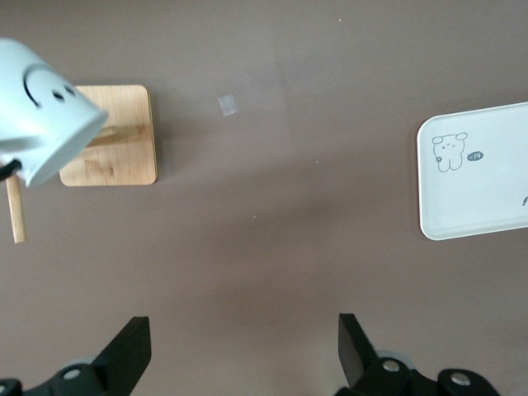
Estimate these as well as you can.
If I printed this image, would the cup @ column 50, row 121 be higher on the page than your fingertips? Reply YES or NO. YES
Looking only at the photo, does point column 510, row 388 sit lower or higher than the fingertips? lower
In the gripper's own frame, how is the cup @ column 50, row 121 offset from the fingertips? 16.5 centimetres to the left, 11.9 centimetres up, 10.4 centimetres forward
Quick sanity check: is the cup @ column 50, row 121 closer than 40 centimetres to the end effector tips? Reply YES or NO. YES
